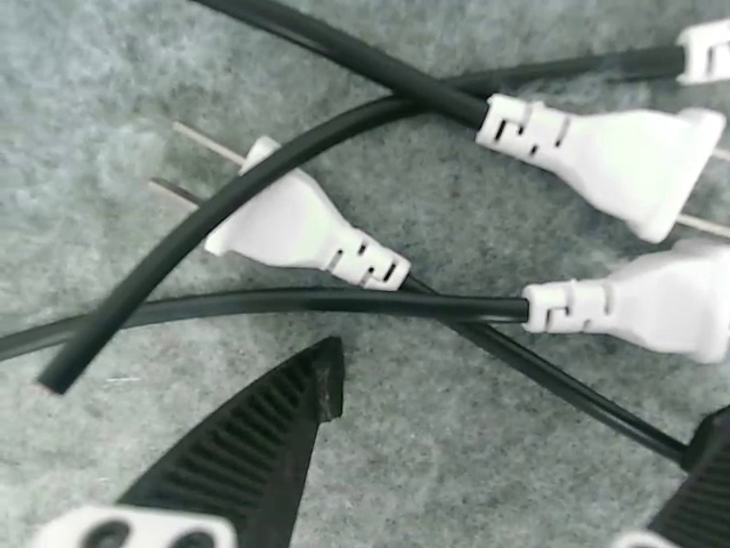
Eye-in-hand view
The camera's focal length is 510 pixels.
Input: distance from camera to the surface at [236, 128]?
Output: Around 10.7 centimetres.
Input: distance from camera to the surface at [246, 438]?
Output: Around 9.3 centimetres.
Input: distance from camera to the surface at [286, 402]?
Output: Around 10.1 centimetres.
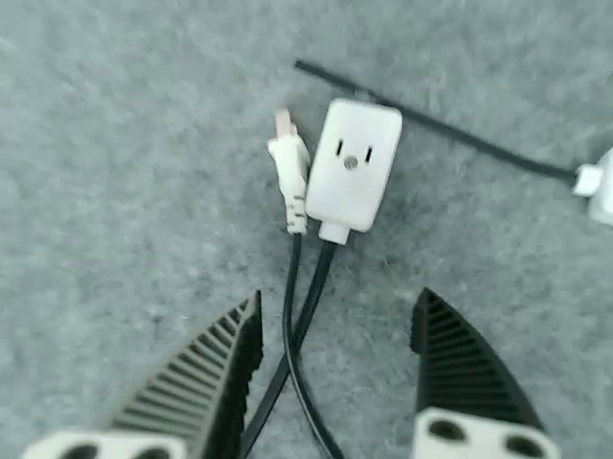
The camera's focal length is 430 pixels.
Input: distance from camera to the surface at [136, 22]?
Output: Around 23.2 centimetres.
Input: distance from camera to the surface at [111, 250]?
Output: Around 20.6 centimetres.
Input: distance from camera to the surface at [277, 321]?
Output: Around 18.8 centimetres.
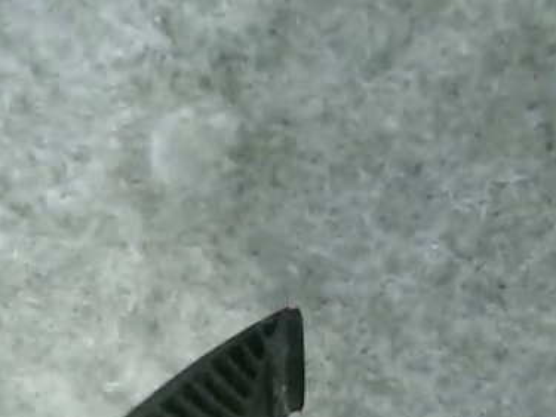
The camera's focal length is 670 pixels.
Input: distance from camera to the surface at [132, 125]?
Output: Around 13.1 centimetres.
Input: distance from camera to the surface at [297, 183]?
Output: Around 12.5 centimetres.
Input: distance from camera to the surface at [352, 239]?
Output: Around 12.4 centimetres.
